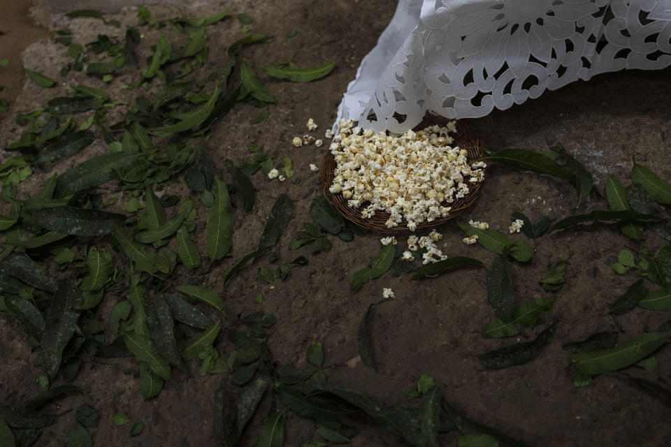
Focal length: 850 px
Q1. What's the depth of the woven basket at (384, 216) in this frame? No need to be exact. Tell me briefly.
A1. About 5 ft.

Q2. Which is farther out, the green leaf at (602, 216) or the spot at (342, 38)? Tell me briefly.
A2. The spot at (342, 38) is more distant.

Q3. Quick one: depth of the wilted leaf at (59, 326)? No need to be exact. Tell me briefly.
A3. Roughly 5 ft.

